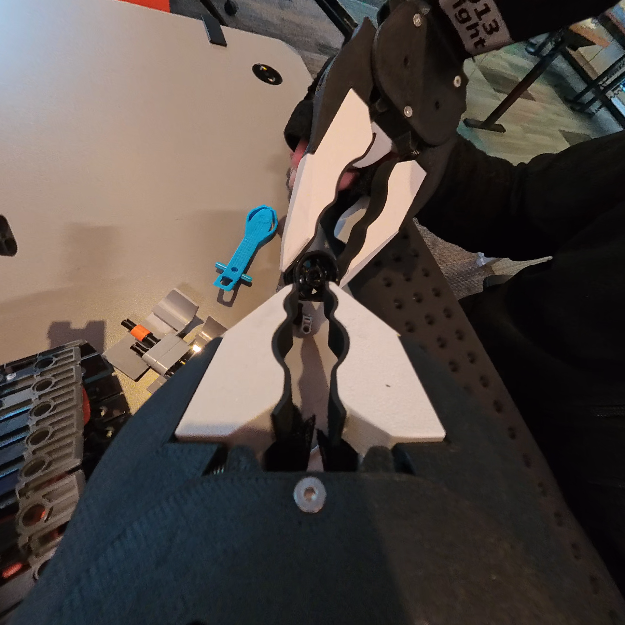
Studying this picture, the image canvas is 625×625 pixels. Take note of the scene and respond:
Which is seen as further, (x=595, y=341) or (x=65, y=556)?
(x=595, y=341)

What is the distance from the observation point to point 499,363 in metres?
0.247

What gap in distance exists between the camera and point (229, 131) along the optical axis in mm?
255

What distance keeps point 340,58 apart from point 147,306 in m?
0.179

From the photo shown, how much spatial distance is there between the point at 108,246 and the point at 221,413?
6.83 inches

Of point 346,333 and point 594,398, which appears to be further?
point 594,398

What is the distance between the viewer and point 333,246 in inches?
9.34

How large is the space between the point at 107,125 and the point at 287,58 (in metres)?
0.252

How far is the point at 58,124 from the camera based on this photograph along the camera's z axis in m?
0.197

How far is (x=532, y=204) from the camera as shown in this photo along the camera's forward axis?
0.296m

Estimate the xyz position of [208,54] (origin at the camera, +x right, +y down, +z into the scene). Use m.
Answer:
(-0.113, -0.281, 0.285)

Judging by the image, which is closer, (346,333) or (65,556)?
(65,556)

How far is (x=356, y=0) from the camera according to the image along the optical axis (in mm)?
2391

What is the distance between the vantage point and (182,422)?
2.59 inches

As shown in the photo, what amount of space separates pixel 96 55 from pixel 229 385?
33.8cm

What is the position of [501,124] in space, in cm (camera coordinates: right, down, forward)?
(179.2, -178.0, 248.7)

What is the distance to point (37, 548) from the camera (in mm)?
69
